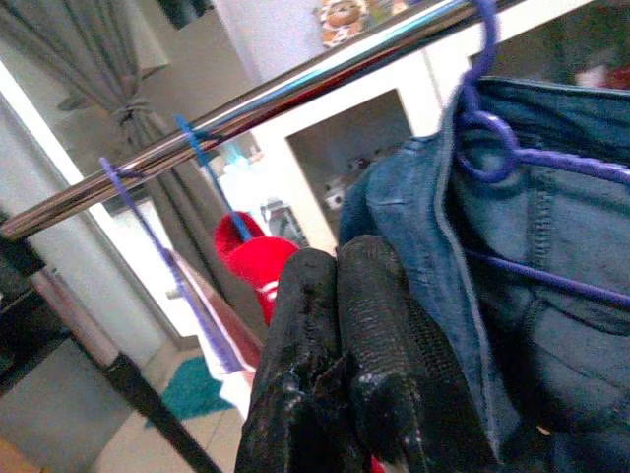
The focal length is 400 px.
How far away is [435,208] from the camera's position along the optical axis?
0.699ft

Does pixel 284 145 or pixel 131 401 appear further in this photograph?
pixel 284 145

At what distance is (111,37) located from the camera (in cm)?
109.9

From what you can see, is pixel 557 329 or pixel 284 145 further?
pixel 284 145

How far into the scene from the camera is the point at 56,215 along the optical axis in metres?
0.334

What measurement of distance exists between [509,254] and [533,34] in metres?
0.570

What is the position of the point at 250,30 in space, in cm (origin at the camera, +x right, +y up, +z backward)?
(-19.6, 57.0, -109.9)

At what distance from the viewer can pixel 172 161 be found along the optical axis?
0.912 ft

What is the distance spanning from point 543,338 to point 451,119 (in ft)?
0.524

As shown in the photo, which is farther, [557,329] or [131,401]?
[131,401]

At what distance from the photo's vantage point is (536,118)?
20.8cm

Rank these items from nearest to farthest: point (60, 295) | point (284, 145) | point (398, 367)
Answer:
1. point (398, 367)
2. point (60, 295)
3. point (284, 145)

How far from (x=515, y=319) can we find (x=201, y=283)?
229 mm

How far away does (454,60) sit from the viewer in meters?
0.686

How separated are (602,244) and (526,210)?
0.141ft

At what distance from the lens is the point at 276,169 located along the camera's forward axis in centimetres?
86.8

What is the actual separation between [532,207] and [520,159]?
0.039 m

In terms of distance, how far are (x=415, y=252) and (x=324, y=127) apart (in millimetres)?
625

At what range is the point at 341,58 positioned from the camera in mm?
212

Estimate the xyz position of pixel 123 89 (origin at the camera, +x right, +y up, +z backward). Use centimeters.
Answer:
(-57.2, 42.1, -113.9)

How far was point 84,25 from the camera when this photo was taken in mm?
1068

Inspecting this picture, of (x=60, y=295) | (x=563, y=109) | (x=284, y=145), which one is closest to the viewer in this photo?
(x=563, y=109)

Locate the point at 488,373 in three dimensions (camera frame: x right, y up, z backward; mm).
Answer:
(91, -75, -215)
